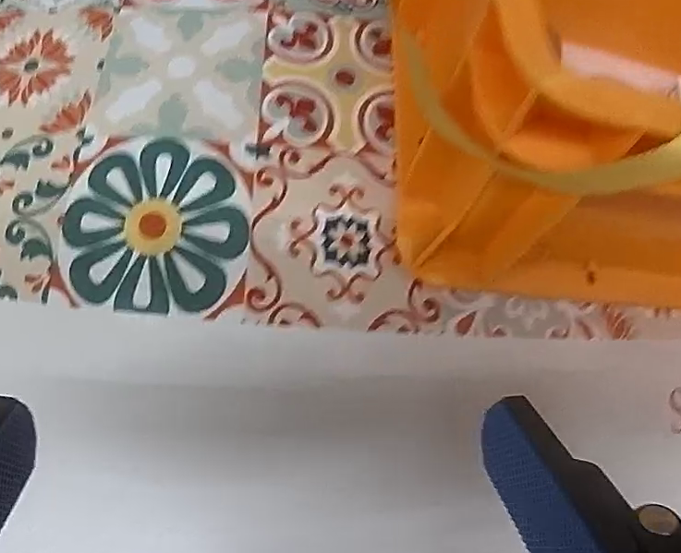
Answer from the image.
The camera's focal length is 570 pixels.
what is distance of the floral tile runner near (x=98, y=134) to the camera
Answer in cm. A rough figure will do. 27 cm, roughly.
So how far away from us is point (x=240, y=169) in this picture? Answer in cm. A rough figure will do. Depth: 27 cm.
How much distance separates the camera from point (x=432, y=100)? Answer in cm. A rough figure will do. Depth: 20 cm.
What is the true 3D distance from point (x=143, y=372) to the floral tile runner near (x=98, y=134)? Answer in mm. Roughly 129 mm in a straight line.
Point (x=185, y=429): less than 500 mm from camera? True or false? True
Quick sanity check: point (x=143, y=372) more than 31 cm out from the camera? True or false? False
